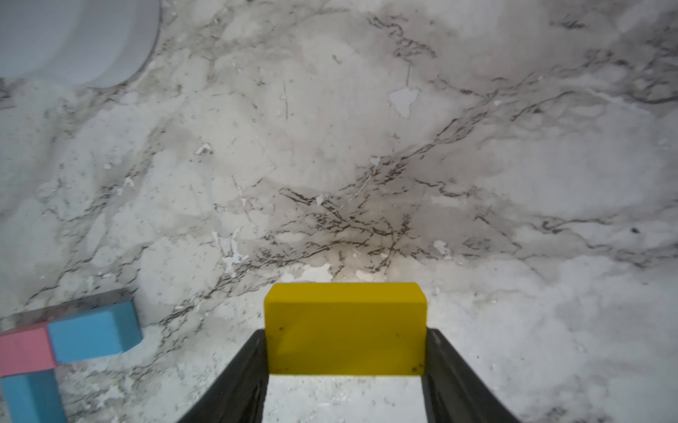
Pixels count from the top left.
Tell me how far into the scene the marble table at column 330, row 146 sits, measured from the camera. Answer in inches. 5.5 inches
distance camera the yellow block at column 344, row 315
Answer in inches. 3.3 inches
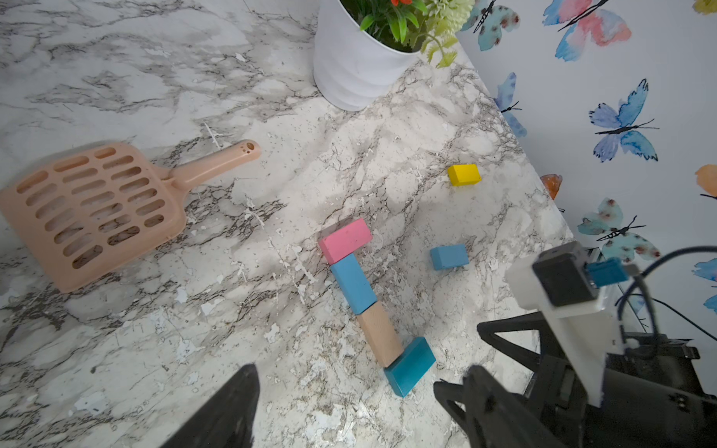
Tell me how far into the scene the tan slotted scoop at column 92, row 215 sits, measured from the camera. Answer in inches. 7.9 inches
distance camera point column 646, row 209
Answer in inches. 21.4 inches
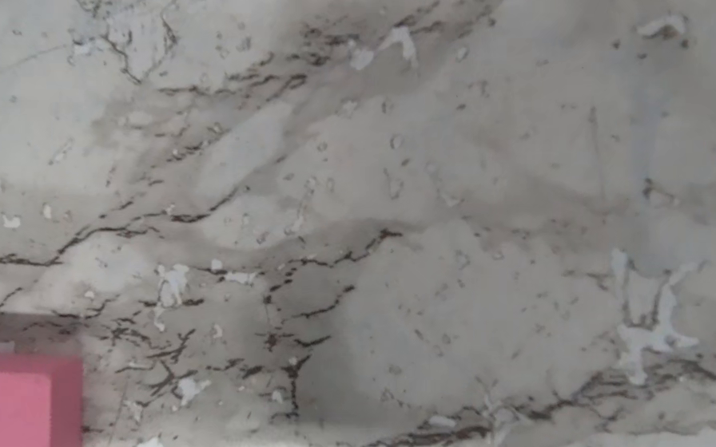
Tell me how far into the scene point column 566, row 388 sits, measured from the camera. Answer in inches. 5.3 inches
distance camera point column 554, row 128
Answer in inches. 5.4 inches
